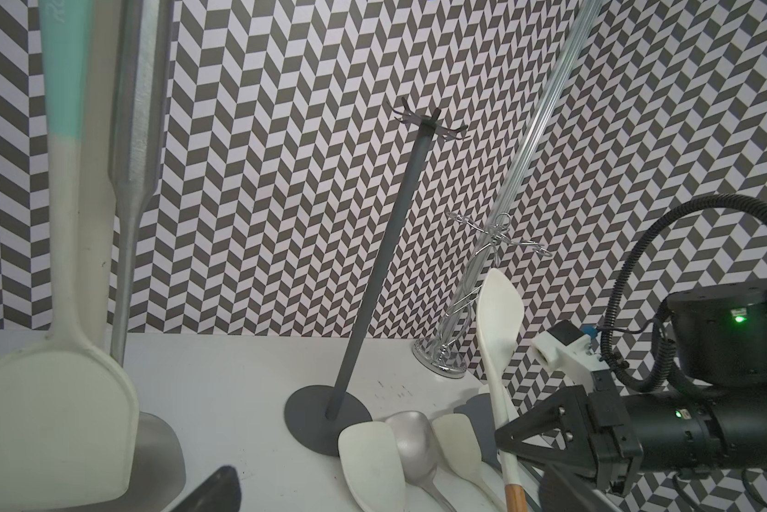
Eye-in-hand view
how much distance between gripper fingers and the mint-handled spatula at x=37, y=430
a: 85 centimetres b: 44 centimetres c: 163 centimetres d: 23 centimetres
d: 23 centimetres
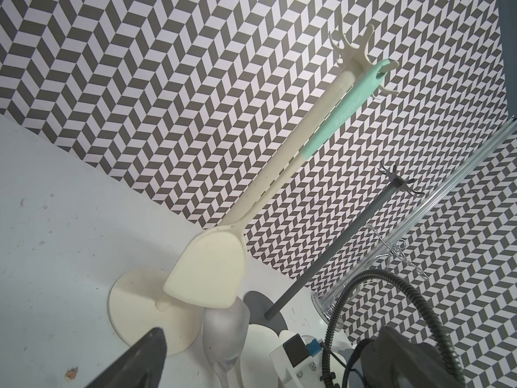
how much distance between gripper fingers and the mint-green handle
a: 43 centimetres b: 23 centimetres
b: 23 centimetres
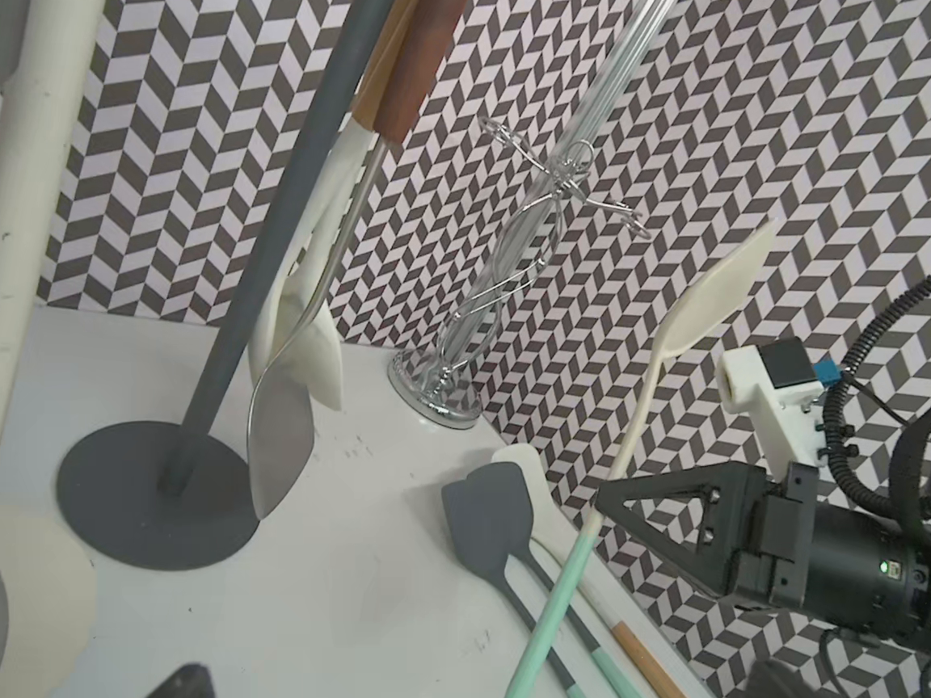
how much distance between gripper fingers and the mint-handled spatula at x=722, y=288
a: 30 centimetres b: 13 centimetres c: 47 centimetres d: 20 centimetres
a: 30 centimetres
